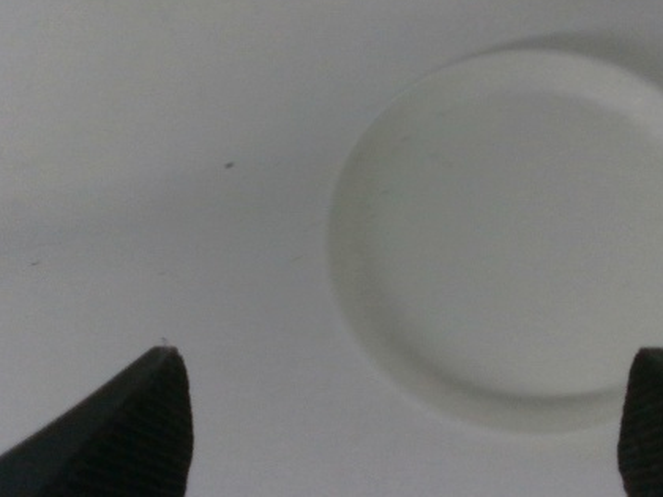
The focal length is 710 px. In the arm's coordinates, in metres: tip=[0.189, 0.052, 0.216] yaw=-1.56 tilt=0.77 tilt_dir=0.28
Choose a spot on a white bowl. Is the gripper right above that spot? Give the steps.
White bowl: pixel (537, 237)
Going straight down, the gripper lands at: (506, 465)
Gap right in the image ≈ 0.022 m
Gap up in the image ≈ 0.102 m
Image right, in the arm's axes = (cos(yaw), sin(yaw)) = (cos(-1.56), sin(-1.56)) = (0.011, -1.000)
Image up, in the arm's axes = (-sin(yaw), cos(yaw)) = (1.000, 0.011)
Move = gap right * image right + gap up * image up = 0.022 * (0.011, -1.000) + 0.102 * (1.000, 0.011) = (0.102, -0.021) m
New position = tip + move = (0.189, 0.052) + (0.102, -0.021) = (0.291, 0.031) m
Distance to move = sqrt(0.102^2 + (-0.021)^2) = 0.104 m
Lined up (within 0.02 m)? 0.104 >= 0.02, so no
